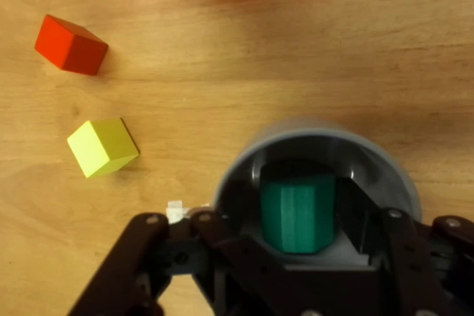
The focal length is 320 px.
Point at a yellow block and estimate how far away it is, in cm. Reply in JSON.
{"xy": [103, 147], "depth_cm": 22.7}
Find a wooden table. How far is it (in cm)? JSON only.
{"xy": [193, 96], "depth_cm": 22.6}
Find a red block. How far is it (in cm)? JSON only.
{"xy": [73, 45], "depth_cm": 22.6}
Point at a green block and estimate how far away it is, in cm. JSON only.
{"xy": [298, 214], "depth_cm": 15.3}
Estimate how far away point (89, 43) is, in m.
0.236
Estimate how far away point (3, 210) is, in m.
0.322
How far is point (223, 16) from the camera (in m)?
0.212
